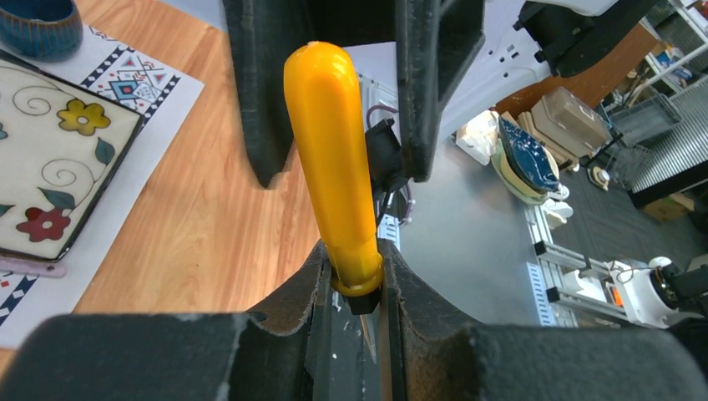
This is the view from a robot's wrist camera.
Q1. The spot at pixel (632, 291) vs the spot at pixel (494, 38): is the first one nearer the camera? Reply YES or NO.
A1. NO

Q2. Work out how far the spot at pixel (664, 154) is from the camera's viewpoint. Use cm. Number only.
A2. 349.4

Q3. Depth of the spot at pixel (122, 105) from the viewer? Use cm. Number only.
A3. 44.7

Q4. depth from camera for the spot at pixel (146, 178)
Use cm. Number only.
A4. 43.9

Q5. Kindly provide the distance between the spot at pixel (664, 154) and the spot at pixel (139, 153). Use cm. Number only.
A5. 447.4

